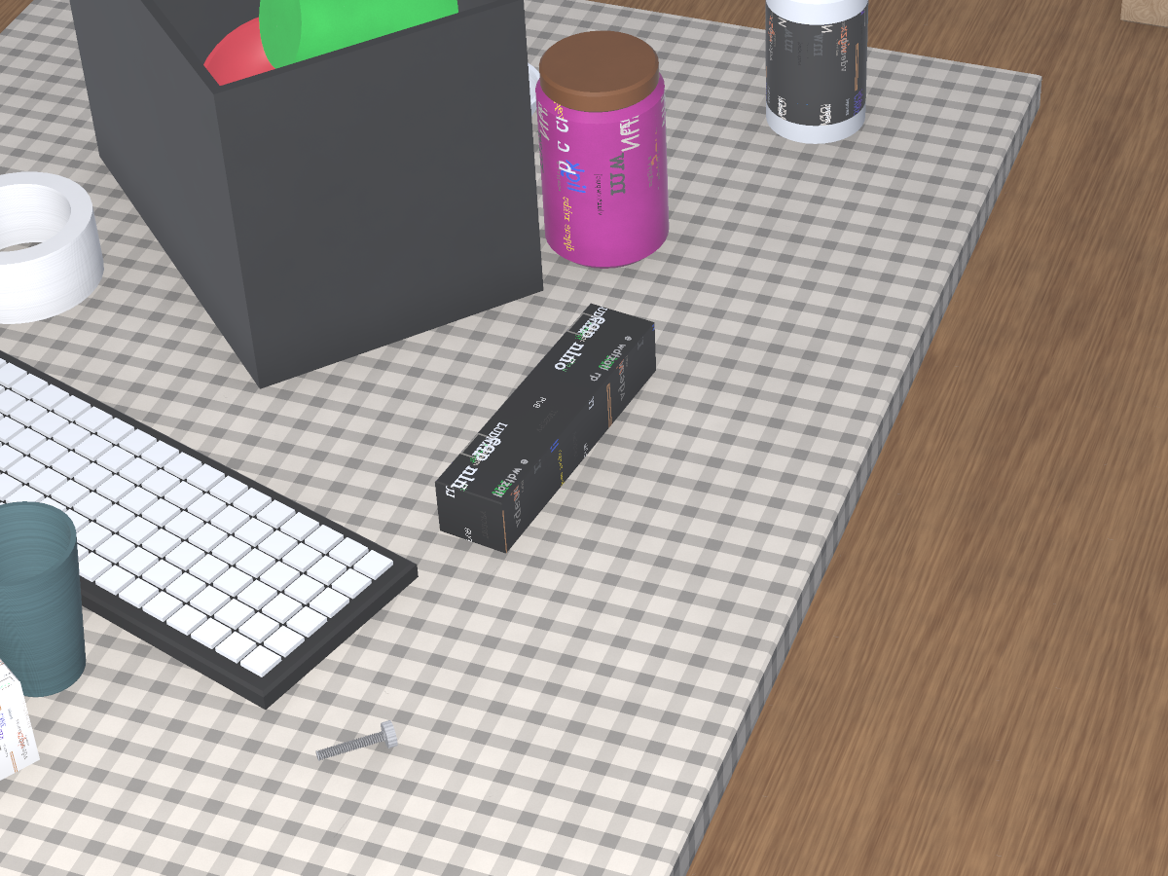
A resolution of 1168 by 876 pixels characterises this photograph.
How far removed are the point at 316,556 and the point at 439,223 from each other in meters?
0.25

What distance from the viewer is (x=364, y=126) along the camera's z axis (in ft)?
5.37

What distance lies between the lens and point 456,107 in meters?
1.66

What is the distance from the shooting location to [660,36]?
2.01 m

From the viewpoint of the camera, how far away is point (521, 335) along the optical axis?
5.728ft

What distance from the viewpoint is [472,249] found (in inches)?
68.21

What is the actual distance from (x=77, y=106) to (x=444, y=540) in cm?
55.7

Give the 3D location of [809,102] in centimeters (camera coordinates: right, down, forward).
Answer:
(15.5, -23.0, 187.4)

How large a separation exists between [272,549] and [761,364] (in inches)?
13.40

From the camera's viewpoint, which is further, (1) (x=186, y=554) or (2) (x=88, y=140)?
(2) (x=88, y=140)

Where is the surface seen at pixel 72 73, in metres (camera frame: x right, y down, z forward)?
(-0.376, -0.268, 2.008)

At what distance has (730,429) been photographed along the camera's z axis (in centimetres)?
166.6

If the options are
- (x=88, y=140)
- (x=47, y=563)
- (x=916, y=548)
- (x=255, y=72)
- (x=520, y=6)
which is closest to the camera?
(x=47, y=563)

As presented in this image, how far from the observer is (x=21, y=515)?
4.927ft

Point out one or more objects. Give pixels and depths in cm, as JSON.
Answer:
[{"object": "jar", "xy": [602, 149], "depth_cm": 172.8}, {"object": "box", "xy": [545, 428], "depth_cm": 161.2}]

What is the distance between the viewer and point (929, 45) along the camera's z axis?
3471 millimetres

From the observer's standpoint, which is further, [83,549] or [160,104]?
[160,104]

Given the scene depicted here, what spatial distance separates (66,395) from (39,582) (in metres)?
0.26
